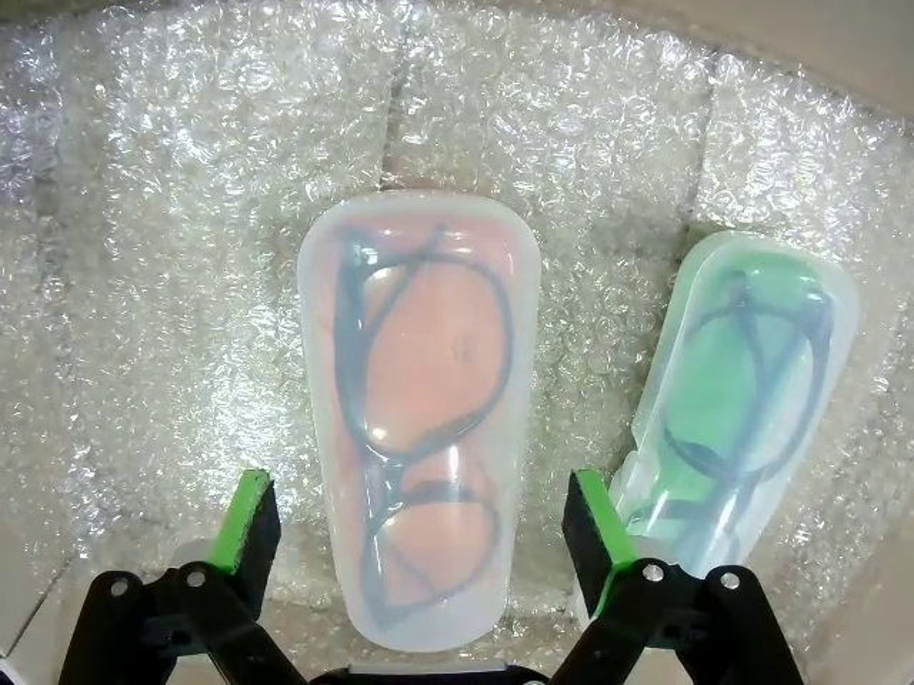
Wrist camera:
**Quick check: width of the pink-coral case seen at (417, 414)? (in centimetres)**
about 6.8 centimetres

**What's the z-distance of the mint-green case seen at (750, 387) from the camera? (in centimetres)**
about 14.0 centimetres

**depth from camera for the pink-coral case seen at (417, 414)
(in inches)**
about 6.0 inches

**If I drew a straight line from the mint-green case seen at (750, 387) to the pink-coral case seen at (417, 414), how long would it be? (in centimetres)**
about 10.2 centimetres

